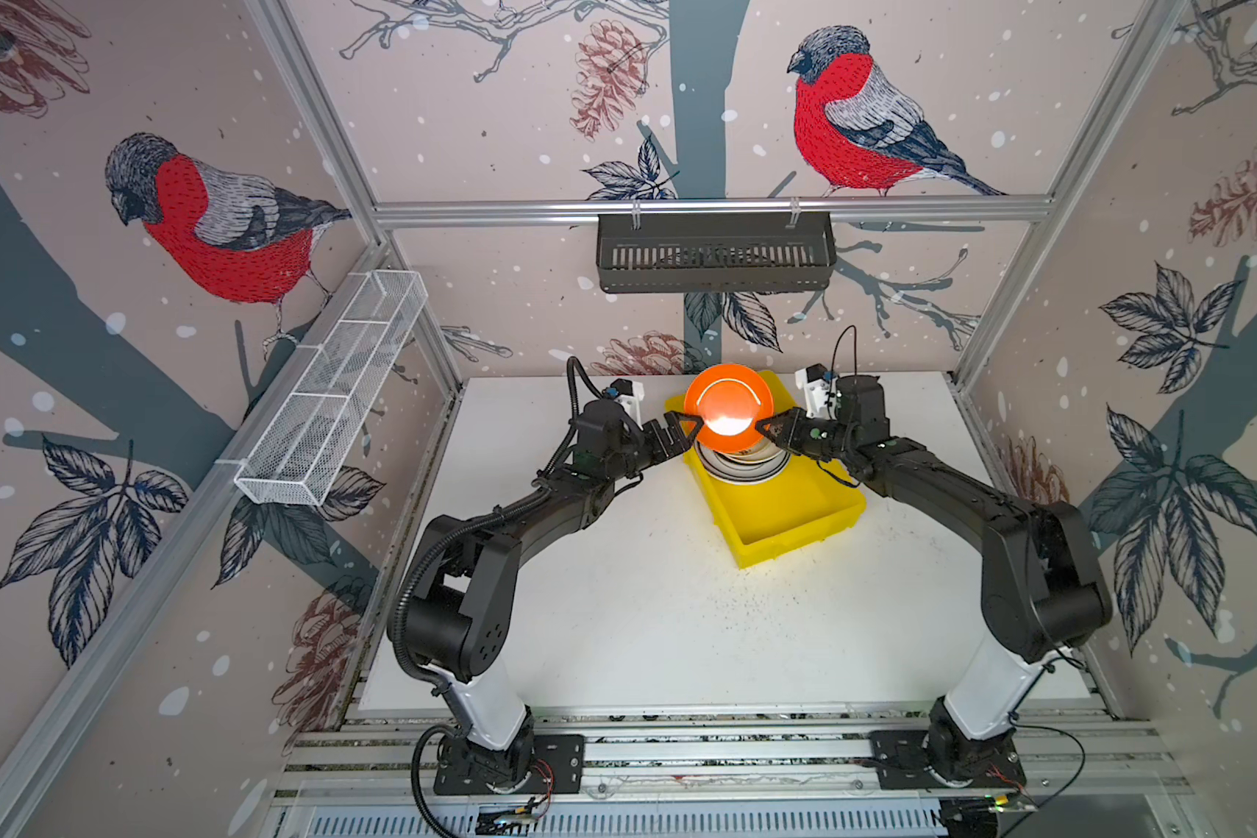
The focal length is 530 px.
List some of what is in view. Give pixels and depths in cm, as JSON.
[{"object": "black hanging wire basket", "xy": [638, 253], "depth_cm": 97.1}]
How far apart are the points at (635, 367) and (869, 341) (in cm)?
54.7
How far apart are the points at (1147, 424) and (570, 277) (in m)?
1.005
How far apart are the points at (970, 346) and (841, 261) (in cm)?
41.6
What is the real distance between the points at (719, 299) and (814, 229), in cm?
25.6
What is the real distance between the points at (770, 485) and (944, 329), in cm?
56.9
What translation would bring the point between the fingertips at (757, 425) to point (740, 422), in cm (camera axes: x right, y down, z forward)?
-2.9, -0.5, 0.3
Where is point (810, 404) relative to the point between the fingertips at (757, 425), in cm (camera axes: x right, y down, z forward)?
7.4, -3.4, -7.0
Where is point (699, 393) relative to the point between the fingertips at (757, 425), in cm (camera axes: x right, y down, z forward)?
-10.0, -5.4, -0.2
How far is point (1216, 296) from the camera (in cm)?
66.2
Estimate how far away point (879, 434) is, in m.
0.749
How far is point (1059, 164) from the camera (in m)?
0.922
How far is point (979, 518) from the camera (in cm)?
54.0
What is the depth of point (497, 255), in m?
1.059
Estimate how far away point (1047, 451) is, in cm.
99.9
